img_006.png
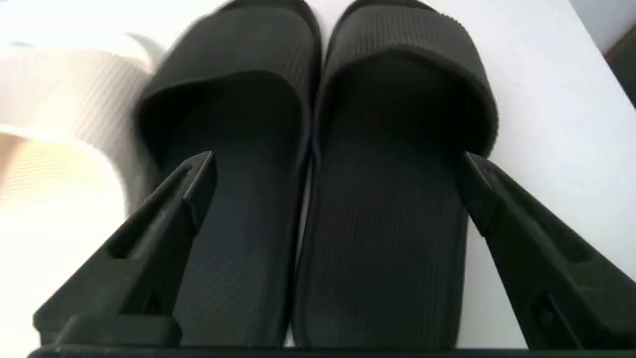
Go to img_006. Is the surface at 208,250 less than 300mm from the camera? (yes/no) yes
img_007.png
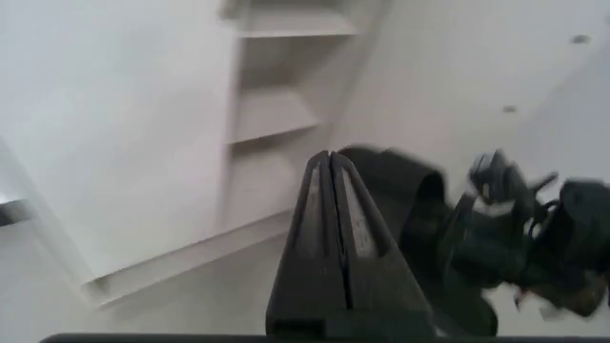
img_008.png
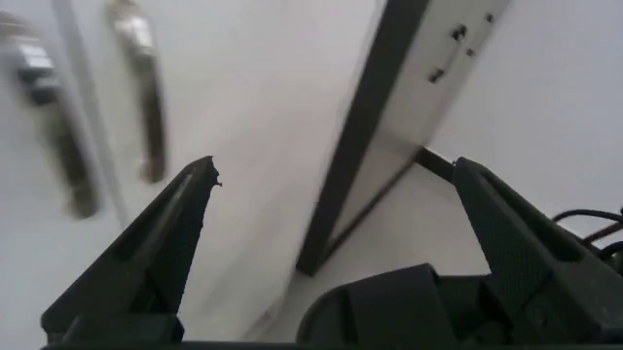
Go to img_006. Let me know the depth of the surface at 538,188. The depth is 214mm.
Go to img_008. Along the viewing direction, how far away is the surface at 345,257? It's roughly 871mm from the lens.
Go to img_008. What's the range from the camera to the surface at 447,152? Approximately 1137mm.
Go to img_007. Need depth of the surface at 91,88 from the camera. Its depth is about 230mm.
